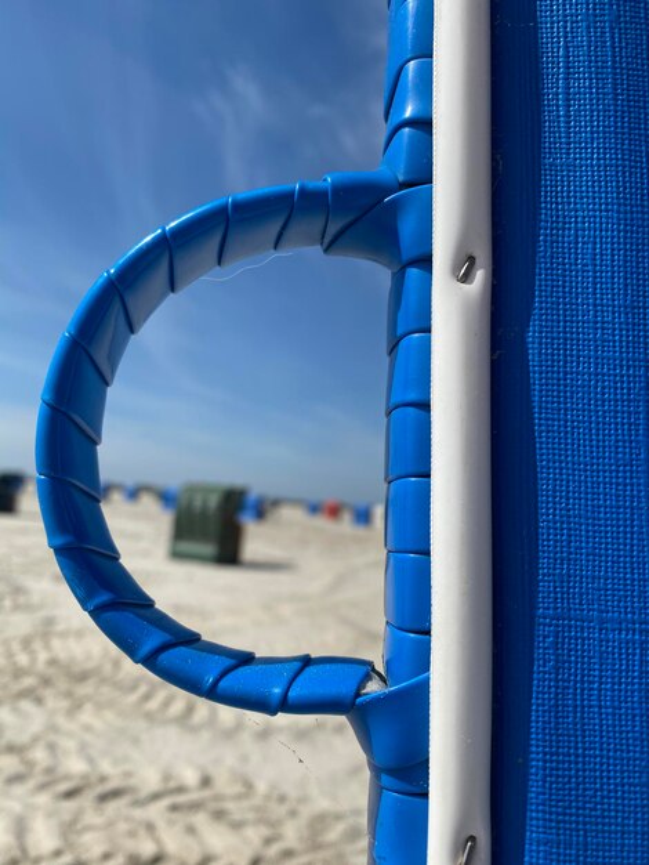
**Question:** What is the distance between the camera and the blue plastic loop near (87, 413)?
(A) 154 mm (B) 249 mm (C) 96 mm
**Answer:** (B)

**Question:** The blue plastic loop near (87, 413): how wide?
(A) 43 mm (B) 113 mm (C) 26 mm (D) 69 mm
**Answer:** (B)

